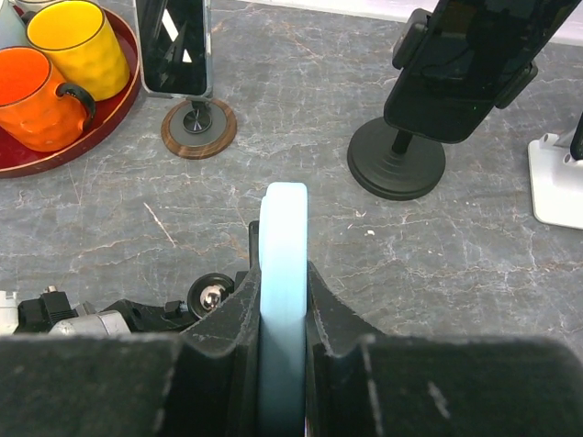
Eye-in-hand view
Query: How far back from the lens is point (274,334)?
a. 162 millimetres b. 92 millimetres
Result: b
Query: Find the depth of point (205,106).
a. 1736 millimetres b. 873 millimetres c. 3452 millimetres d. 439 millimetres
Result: d
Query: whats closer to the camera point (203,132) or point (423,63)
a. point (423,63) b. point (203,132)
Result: a
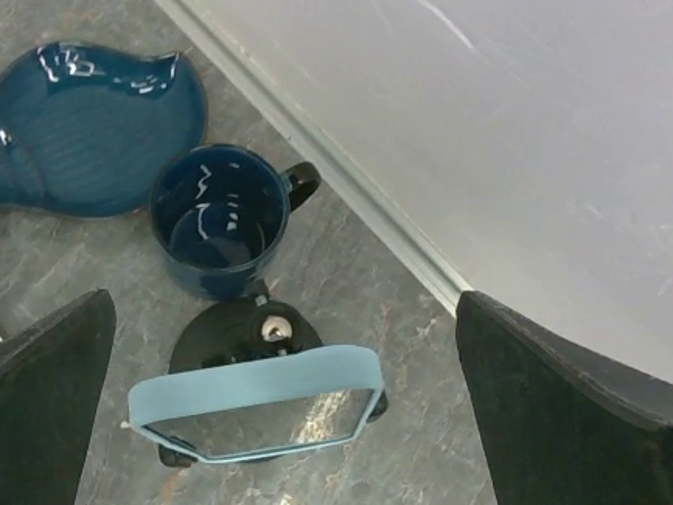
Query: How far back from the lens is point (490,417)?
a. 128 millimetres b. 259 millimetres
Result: a
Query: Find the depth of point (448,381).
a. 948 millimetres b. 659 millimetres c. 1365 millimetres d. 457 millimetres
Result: d
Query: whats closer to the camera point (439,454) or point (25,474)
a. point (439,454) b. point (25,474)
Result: b
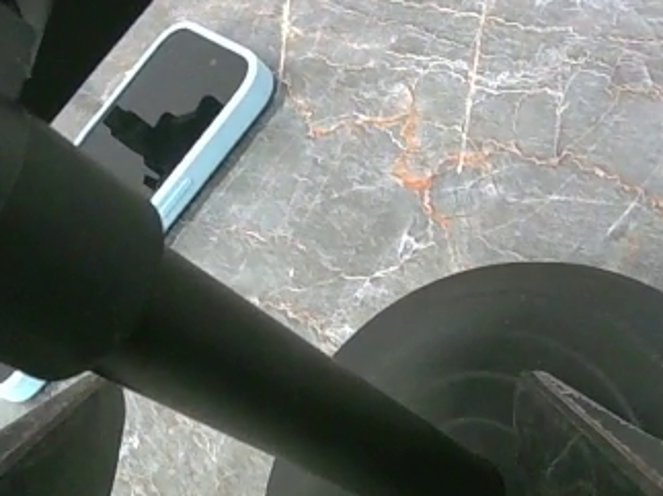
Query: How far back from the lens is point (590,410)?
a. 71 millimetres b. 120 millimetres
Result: b
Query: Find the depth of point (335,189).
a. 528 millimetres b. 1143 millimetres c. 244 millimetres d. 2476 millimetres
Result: c
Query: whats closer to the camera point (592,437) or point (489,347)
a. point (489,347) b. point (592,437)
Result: b
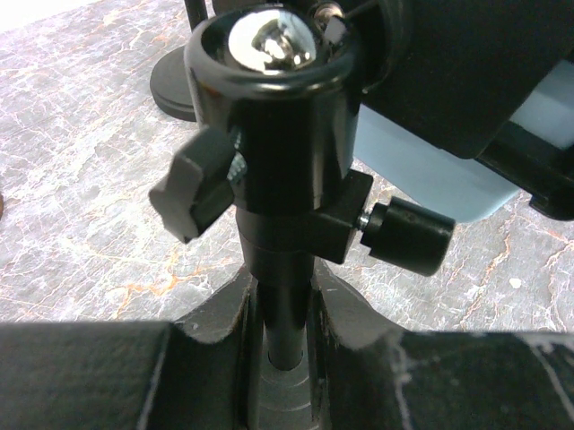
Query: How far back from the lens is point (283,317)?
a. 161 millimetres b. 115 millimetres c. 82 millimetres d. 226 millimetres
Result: b
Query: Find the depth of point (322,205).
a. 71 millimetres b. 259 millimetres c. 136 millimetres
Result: a
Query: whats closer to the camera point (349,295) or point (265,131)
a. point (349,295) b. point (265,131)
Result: b
